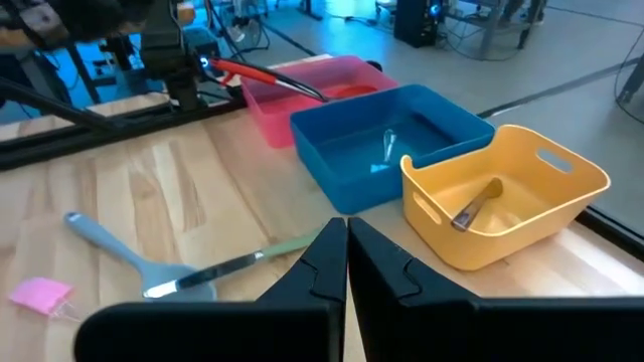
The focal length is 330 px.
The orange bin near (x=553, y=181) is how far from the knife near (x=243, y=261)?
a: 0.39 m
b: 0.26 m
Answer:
a
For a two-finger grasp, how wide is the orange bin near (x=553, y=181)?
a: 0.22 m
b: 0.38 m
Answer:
a
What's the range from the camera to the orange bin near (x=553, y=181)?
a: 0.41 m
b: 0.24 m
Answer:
a
